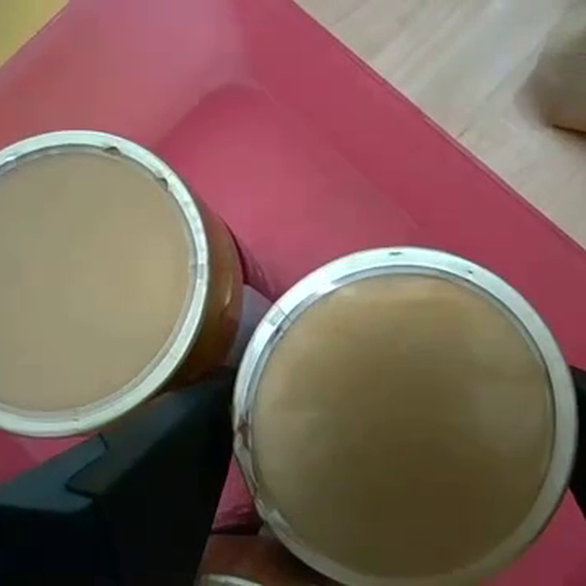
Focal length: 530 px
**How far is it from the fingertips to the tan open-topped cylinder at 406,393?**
approx 2.7 centimeters

